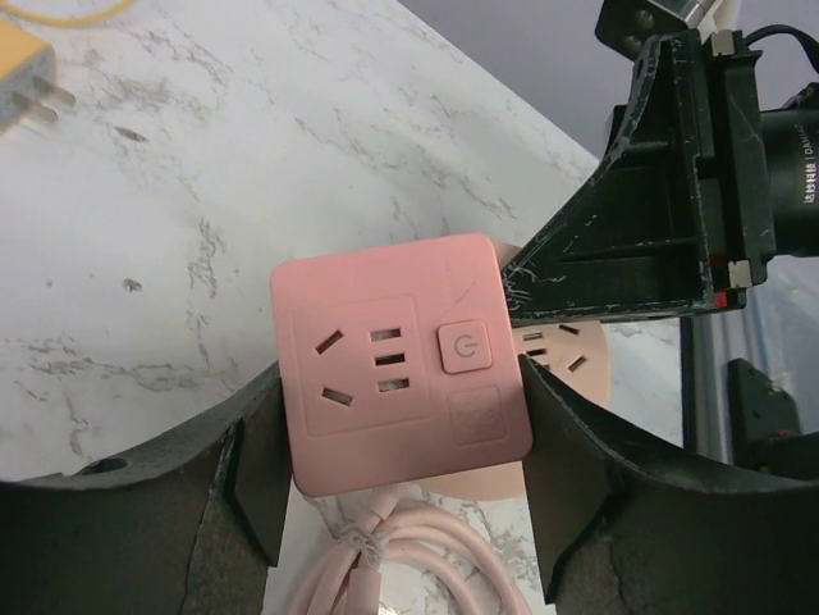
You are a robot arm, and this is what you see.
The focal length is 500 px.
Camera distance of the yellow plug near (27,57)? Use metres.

About 0.194 m.

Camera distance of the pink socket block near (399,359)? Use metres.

About 0.122 m.

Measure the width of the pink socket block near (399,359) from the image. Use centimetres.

About 5.6 cm.

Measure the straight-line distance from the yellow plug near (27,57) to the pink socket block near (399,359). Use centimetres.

About 19.8 cm.

